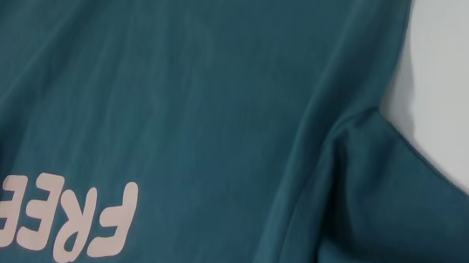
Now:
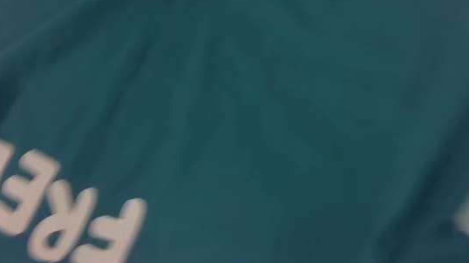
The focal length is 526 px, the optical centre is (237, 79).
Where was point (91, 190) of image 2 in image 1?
[94, 189]
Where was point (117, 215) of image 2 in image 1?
[118, 203]
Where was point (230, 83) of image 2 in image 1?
[189, 54]
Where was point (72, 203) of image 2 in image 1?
[81, 205]
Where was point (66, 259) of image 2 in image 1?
[84, 255]
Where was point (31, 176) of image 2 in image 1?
[45, 196]
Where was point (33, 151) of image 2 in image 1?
[42, 175]
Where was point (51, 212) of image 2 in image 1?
[66, 220]
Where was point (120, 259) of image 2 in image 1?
[126, 238]
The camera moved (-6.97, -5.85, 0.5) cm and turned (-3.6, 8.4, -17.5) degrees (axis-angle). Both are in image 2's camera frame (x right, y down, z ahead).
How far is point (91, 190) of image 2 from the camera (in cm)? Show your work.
Same point in image 1: (94, 189)
Lens distortion: small
Corrected for the turn = (94, 189) rotated by (3.6, -8.4, 17.5) degrees = (-13, 98)
Shift in x = -13 − 91 = -104 px
Pixels from centre = -13 − 237 = -250 px
Depth = (focal length × move right − pixels from centre × move ahead) ÷ shift = (526 × (-6.97) − (-250) × 0.5) ÷ (-104) = (-3666.22 − (-125)) ÷ (-104) = -3541.22 ÷ (-104) = 34.1 cm
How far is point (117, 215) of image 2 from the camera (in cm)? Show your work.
Same point in image 1: (118, 203)
Lens distortion: small
Corrected for the turn = (118, 203) rotated by (3.6, -8.4, 17.5) degrees = (8, 119)
Shift in x = 8 − 117 = -109 px
Pixels from centre = 8 − 237 = -229 px
Depth = (focal length × move right − pixels from centre × move ahead) ÷ shift = (526 × (-6.97) − (-229) × 0.5) ÷ (-109) = (-3666.22 − (-114.5)) ÷ (-109) = -3551.72 ÷ (-109) = 32.6 cm
